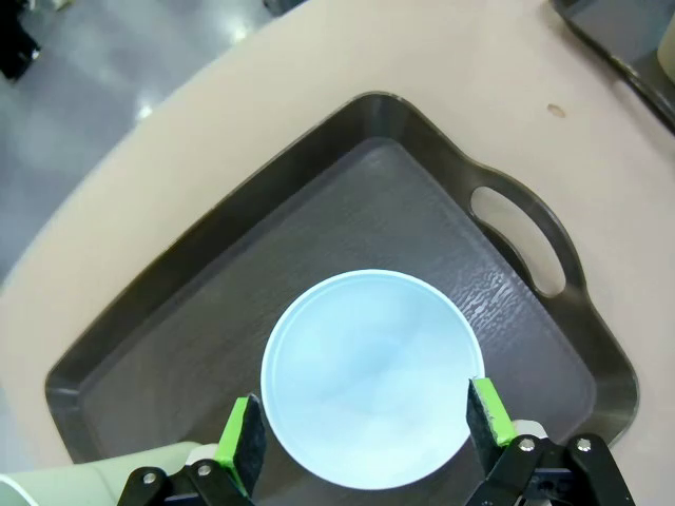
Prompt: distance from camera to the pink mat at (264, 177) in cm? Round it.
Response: No pink mat in this image

